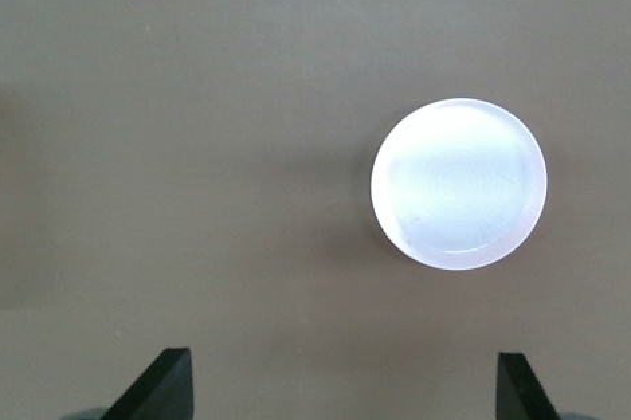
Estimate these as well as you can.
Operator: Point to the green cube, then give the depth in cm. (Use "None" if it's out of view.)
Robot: None
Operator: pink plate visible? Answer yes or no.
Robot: yes
